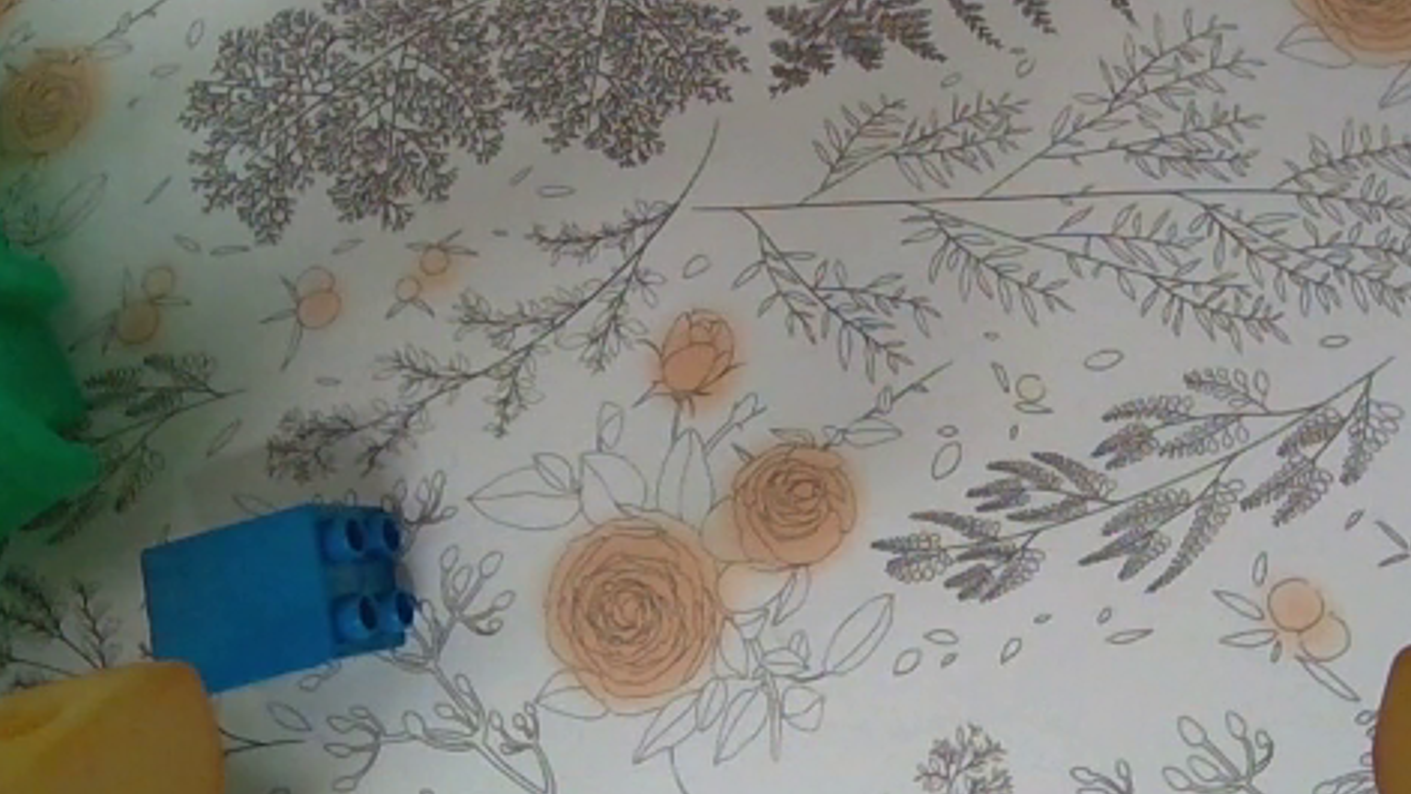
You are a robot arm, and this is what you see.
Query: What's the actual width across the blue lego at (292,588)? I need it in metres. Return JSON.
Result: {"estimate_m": 0.03}
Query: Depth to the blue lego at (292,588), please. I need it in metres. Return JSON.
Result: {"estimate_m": 0.23}
